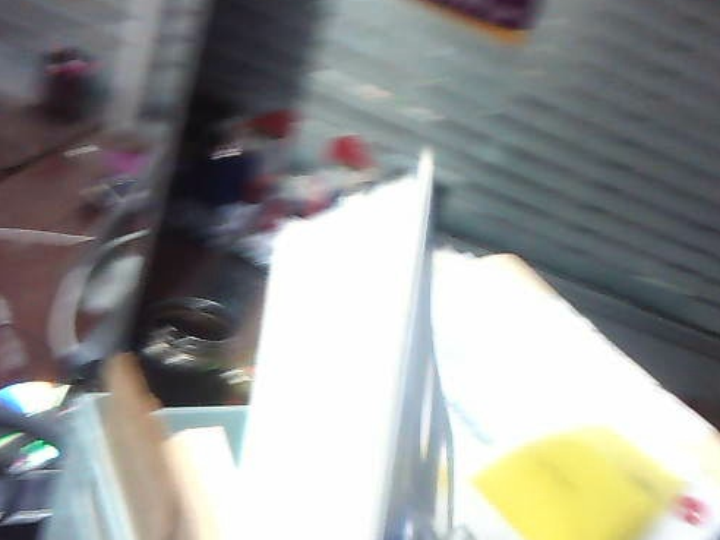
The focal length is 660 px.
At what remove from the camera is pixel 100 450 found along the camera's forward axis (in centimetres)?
36.4

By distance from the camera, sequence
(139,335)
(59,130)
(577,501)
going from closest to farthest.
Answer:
(577,501) → (139,335) → (59,130)

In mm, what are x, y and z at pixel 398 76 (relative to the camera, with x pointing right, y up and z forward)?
(91, 450, 1557)

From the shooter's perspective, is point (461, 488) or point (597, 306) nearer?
point (461, 488)

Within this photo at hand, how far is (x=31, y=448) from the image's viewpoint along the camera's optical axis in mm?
589

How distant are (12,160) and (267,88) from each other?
587 millimetres

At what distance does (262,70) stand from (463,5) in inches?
18.76

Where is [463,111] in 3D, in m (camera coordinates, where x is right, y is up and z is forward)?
(0.247, 0.378, 1.584)

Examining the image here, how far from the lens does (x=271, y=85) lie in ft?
5.119

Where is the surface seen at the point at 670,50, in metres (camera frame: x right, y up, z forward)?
(0.720, 0.509, 1.510)

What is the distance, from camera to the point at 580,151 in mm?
1606

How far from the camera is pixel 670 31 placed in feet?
4.904

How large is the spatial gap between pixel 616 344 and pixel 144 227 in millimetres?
1520

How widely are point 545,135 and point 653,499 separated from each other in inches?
54.95

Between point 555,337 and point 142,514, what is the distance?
0.241m

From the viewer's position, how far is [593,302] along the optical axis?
173.8 centimetres

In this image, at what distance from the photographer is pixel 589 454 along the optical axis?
1.069 feet

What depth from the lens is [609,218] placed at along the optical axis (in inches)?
65.62

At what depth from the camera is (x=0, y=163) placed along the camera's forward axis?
1137mm

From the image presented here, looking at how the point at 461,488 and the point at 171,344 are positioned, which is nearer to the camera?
the point at 461,488

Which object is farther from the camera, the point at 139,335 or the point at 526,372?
the point at 139,335

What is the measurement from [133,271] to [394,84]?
3.695 ft

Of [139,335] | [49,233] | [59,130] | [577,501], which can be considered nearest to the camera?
[577,501]
